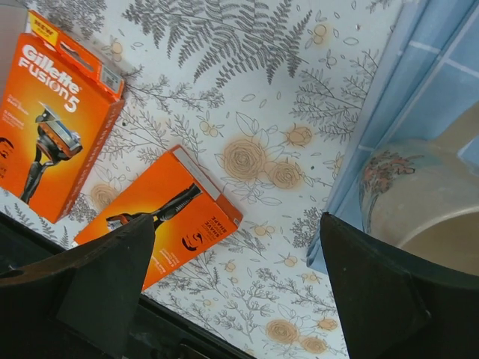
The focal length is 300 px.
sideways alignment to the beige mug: Right 9 cm.
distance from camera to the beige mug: 15 cm.
